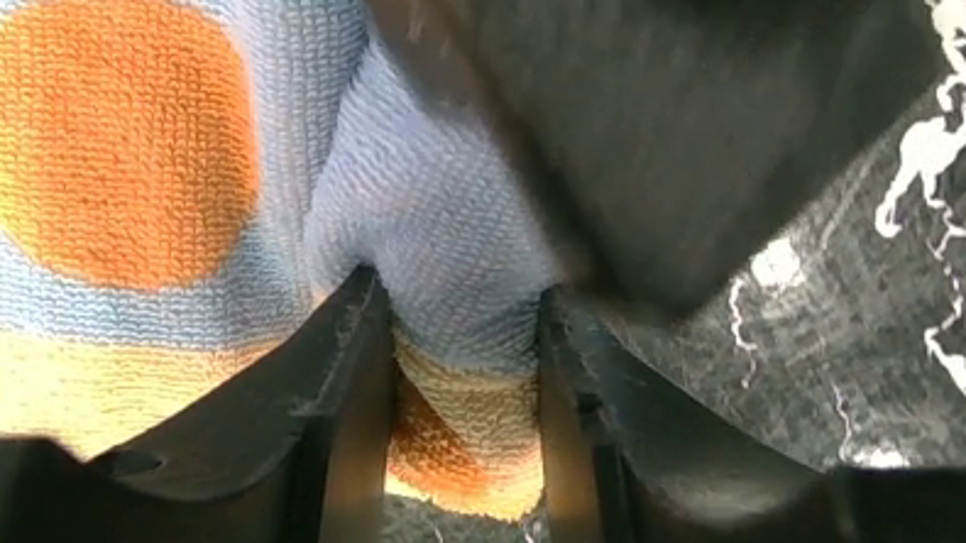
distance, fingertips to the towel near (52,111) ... 67mm.
